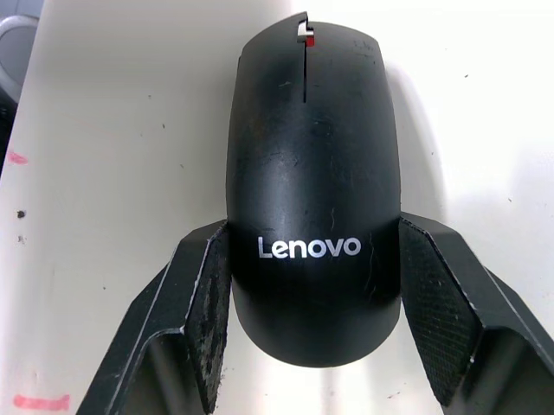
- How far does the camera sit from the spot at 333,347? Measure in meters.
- 0.085 m.
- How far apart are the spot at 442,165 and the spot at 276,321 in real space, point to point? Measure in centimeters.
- 9.3 cm.
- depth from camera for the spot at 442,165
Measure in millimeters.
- 134 mm.
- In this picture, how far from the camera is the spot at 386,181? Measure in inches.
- 3.6 in.
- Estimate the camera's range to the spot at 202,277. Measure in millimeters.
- 66 mm.
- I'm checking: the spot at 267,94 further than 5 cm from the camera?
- Yes.
